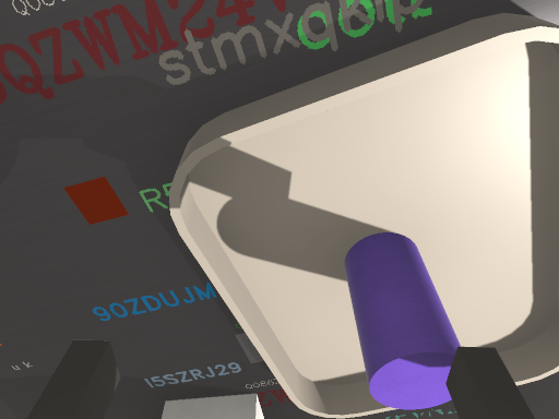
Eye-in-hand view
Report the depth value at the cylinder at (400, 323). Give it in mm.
135

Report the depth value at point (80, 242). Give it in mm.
179

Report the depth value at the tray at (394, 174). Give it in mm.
157

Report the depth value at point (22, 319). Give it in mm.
209

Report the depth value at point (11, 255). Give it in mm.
183

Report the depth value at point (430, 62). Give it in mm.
115

